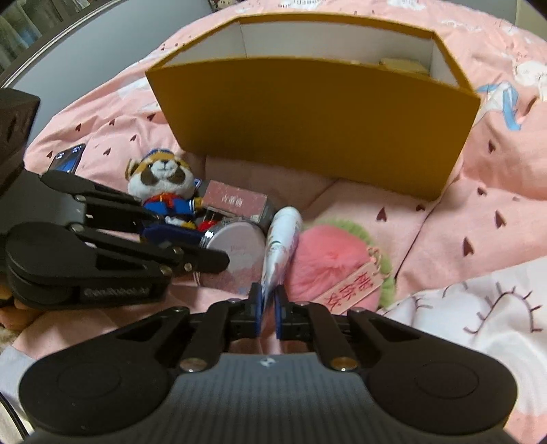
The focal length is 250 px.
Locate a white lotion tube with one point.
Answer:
(282,239)

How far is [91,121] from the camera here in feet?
1.066

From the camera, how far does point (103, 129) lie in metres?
0.296

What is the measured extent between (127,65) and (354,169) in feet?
5.572

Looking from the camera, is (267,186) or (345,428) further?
(267,186)

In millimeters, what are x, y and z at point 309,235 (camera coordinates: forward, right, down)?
(197, 31, 4)

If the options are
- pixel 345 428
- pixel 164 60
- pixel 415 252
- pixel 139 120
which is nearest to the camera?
pixel 345 428

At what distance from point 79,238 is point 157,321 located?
0.066m

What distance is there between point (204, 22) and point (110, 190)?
957mm

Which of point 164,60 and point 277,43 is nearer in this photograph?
point 164,60

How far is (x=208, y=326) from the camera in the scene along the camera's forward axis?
75 millimetres

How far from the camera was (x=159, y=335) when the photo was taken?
0.225 ft

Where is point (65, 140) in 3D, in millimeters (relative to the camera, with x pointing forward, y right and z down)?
(307, -341, -149)

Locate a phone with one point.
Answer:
[67,161]

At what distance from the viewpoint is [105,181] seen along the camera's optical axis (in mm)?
260

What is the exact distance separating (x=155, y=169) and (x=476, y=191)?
295mm

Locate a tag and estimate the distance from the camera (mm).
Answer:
[351,289], 167 mm

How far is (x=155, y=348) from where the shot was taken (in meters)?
0.060

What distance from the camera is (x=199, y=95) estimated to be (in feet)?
0.683

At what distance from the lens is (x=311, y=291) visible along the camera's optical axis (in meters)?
0.170
